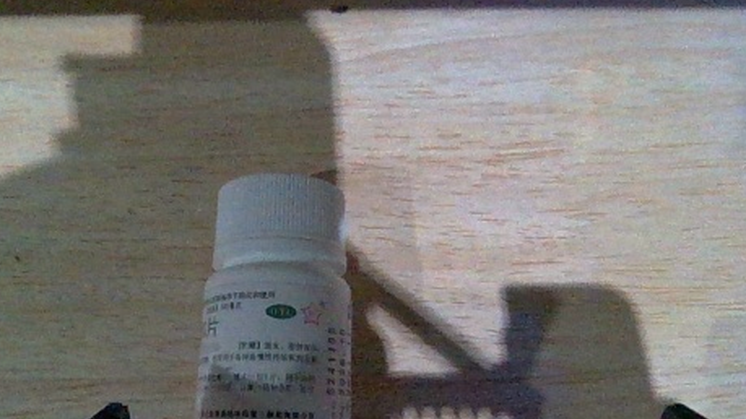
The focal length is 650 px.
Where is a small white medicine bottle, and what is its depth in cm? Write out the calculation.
Location: (275, 333)
Edges: (203, 325), (350, 326)
Apparent span = sqrt((350 - 203)^2 + (326 - 325)^2) = 147 px
Physical span ≈ 2.8 cm
Distance from the camera = focal length * physical span / apparent span = 650 * 2.8 / 147 = 12.4 cm
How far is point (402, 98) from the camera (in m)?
0.16
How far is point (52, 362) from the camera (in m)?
0.14
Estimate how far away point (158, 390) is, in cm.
14.3
